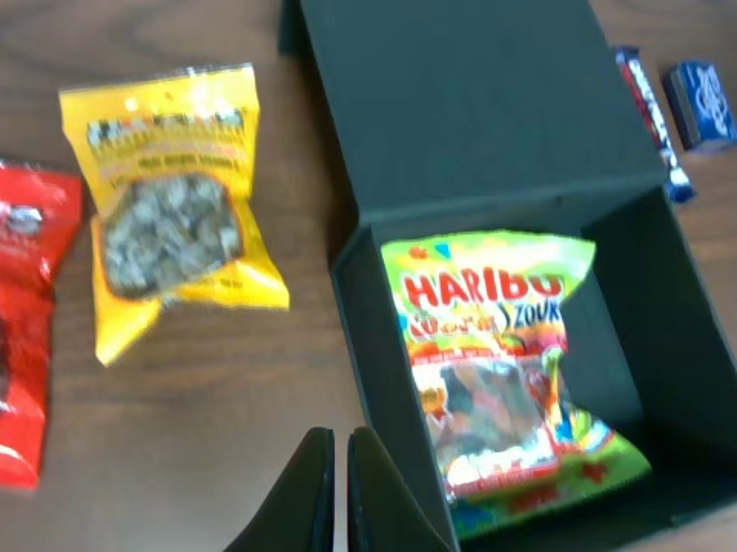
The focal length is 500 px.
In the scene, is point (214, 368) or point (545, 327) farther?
point (545, 327)

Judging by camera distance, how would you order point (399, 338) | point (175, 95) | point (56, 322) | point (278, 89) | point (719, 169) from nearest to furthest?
point (399, 338), point (56, 322), point (175, 95), point (278, 89), point (719, 169)

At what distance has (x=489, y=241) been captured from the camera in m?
0.313

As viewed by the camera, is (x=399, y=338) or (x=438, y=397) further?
(x=438, y=397)

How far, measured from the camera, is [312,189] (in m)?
0.335

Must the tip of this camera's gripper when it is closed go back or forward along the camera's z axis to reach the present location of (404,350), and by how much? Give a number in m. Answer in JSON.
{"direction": "forward", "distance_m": 0.144}

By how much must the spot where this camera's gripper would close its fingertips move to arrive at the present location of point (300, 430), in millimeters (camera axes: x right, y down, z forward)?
(-33, 56, 195)

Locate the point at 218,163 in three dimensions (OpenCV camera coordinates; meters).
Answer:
(-0.085, -0.064, 0.276)

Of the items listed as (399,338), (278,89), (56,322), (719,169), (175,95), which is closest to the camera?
(399,338)

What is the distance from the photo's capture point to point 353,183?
0.826 ft

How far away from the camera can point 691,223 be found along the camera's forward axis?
0.421 metres

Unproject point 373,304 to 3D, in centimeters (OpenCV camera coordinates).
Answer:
(0.2, 1.5, 26.6)

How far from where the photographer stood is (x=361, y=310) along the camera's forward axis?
285 millimetres

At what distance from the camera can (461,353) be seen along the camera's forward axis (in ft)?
1.003

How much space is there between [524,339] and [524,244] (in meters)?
0.059

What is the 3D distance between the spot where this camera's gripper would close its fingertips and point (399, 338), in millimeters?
147

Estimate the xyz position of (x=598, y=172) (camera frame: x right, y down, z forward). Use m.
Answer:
(0.133, -0.060, 0.298)

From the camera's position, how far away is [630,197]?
12.73 inches

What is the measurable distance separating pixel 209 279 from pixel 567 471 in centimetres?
23.2

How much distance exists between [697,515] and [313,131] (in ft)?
1.028

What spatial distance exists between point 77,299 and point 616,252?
1.133 feet

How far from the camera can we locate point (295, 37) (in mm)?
348

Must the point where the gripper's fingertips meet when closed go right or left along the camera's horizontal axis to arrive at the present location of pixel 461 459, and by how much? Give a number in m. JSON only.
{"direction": "right", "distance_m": 0.059}

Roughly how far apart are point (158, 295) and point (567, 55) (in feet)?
0.936

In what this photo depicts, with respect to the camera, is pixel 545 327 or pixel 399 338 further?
pixel 545 327

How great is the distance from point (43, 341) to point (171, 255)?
84 mm

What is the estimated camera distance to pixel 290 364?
11.77 inches
